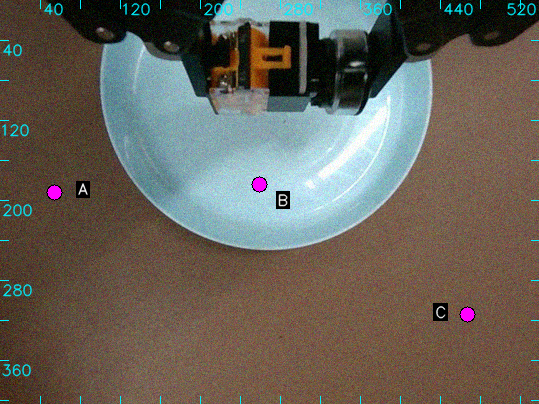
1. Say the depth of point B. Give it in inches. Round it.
8 inches
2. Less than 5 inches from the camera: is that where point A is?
No
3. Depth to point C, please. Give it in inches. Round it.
8 inches
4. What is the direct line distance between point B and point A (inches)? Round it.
5 inches
